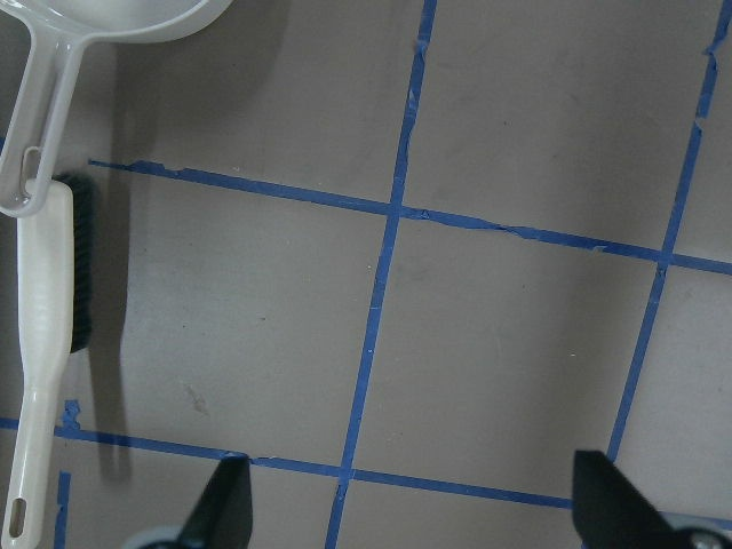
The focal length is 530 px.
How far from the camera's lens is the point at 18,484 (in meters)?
0.407

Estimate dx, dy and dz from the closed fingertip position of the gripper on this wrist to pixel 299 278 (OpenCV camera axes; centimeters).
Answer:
(-7.1, -5.4, 29.2)

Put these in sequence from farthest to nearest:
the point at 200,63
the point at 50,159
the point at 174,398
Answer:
1. the point at 174,398
2. the point at 200,63
3. the point at 50,159

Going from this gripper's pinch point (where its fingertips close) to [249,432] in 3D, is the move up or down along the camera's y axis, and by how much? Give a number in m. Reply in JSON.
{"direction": "down", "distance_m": 0.084}

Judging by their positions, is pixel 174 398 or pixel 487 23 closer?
pixel 487 23

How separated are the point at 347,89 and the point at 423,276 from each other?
6.53 inches

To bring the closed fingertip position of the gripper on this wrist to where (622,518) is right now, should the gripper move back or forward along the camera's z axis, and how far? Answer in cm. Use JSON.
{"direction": "back", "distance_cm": 4.4}

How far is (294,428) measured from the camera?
47.5cm

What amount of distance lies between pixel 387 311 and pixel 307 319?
0.069 m

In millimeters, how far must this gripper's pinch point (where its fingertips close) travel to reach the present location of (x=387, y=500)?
363

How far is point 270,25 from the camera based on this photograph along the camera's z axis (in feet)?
1.372

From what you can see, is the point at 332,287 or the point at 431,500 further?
the point at 431,500

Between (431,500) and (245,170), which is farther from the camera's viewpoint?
(431,500)

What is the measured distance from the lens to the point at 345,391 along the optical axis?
0.471 meters

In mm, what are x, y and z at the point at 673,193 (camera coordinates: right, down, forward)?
(259, -69, 451)

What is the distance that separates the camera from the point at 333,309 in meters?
0.458

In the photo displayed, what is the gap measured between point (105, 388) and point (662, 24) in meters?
0.557

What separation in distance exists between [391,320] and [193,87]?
0.250 metres

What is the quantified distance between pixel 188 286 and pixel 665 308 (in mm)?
415

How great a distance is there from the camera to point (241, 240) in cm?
44.5

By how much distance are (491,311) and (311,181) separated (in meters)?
0.190

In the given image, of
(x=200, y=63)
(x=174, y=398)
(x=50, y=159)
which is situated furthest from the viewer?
(x=174, y=398)

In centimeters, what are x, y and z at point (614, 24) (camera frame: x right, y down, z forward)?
(19.8, -20.1, 42.6)

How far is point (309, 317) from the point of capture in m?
0.459

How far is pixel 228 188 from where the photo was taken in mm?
438

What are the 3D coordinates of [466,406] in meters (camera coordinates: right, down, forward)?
(0.088, 0.119, 0.477)

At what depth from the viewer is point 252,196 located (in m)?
0.440
